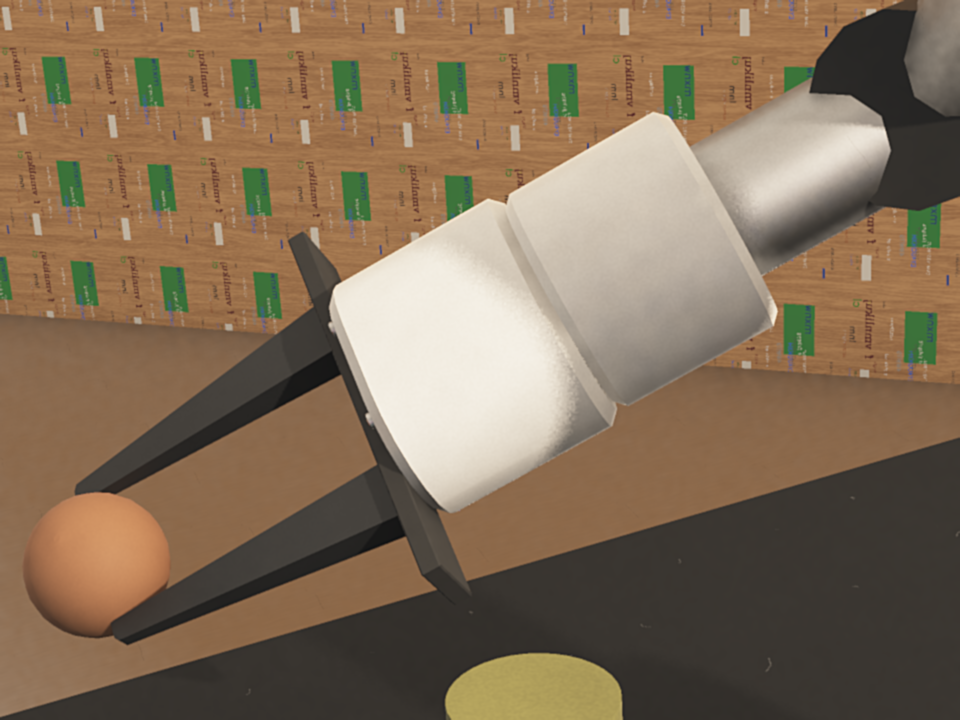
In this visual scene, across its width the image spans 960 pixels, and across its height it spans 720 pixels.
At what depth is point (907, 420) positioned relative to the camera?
2825 mm

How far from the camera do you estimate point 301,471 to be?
277.0 cm

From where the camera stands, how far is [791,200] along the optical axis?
48.3 centimetres

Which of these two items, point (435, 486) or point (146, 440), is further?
point (146, 440)

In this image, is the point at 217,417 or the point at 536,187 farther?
the point at 217,417

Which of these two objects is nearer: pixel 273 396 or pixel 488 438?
pixel 488 438

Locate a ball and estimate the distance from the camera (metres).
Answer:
(94, 562), 0.508 metres

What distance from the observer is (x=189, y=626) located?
2315 millimetres

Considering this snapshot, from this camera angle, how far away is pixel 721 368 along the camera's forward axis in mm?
3089

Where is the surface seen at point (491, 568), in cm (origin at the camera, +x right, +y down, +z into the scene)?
(1.6, 28.3, 242.2)

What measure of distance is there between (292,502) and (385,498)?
219.0 cm

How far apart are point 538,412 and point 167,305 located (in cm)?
304.8

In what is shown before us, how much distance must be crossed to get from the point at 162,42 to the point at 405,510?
290.7 cm

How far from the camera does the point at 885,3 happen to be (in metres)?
2.790

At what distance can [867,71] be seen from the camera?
476mm

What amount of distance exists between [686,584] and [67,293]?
3005mm

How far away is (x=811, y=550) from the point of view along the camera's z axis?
0.699 m

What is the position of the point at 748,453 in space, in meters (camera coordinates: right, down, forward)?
(0.412, 0.143, 2.738)
